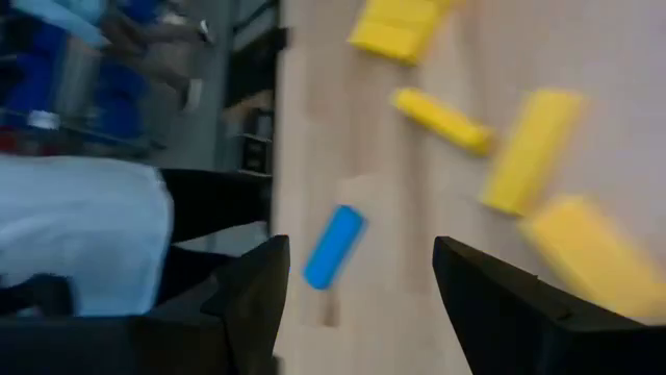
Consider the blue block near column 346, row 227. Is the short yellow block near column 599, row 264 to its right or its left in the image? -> right
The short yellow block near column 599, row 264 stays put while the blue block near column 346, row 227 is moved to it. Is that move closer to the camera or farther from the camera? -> closer
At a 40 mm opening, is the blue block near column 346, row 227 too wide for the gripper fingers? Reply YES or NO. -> NO
